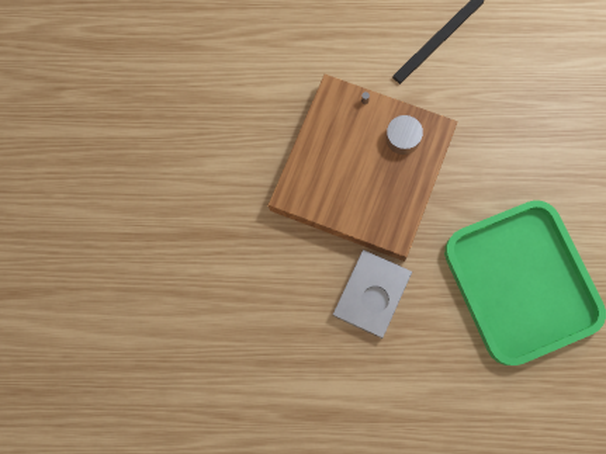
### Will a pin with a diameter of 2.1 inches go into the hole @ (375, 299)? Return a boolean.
false

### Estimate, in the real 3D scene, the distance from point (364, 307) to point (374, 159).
5.8 inches

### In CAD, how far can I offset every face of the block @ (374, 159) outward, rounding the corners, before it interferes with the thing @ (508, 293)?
1.3 inches

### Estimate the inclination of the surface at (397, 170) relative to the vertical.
90°

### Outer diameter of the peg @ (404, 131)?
1.4 inches

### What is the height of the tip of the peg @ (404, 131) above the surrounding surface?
0.6 inches

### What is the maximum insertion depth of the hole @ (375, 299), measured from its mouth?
0.2 inches

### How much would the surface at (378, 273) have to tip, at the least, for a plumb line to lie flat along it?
90°

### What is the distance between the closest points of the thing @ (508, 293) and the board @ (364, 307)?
1.5 inches

